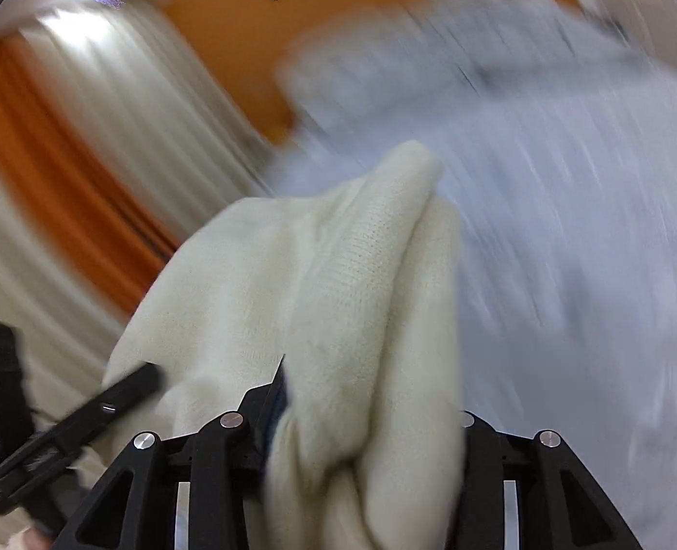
what depth is the garment at (344,302) at
Use cm.
Along the camera's viewing axis, the garment at (344,302) is 10.2 cm out.
Looking at this photo, what's the depth of the bed at (586,253)? Use cm.
Seen from the camera, the bed at (586,253) lies at a depth of 27.1 cm.
Which is the closer of the two, the surface at (422,45) or the surface at (401,525)?
The surface at (422,45) and the surface at (401,525) differ in depth, and the closer of them is the surface at (401,525).
